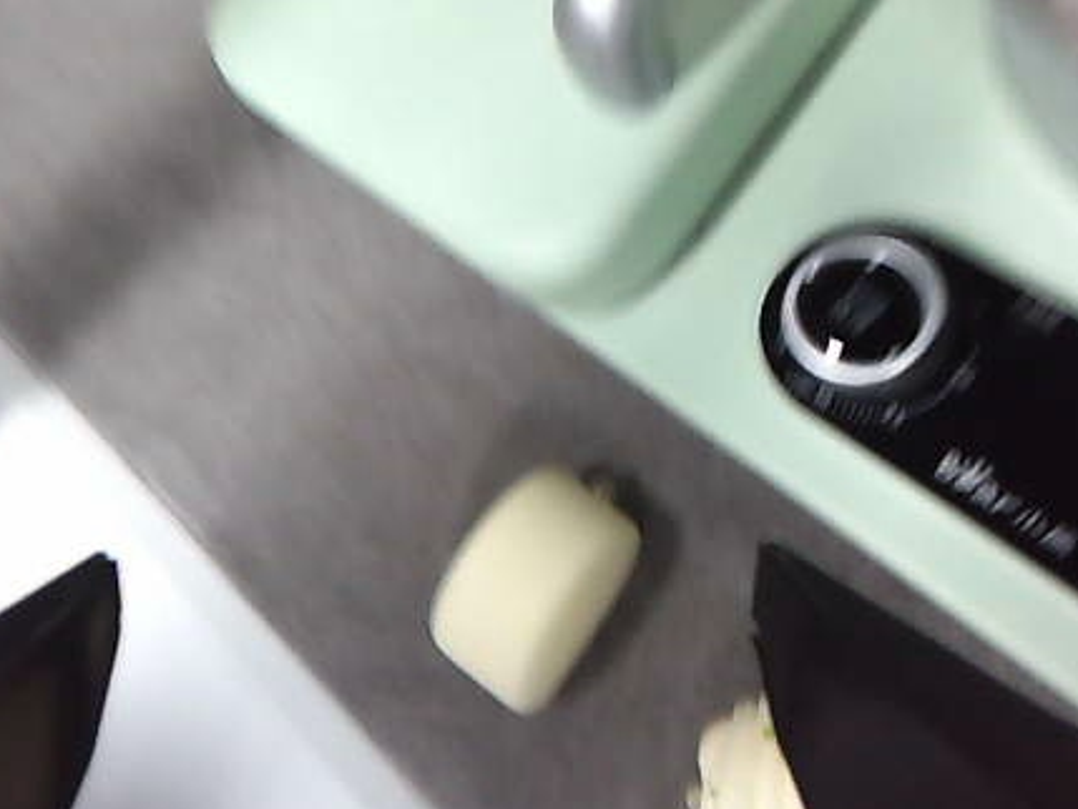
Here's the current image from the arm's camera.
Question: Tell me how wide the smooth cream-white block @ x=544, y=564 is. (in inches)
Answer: 1.7 in

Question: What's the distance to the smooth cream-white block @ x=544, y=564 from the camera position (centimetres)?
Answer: 30.2 cm

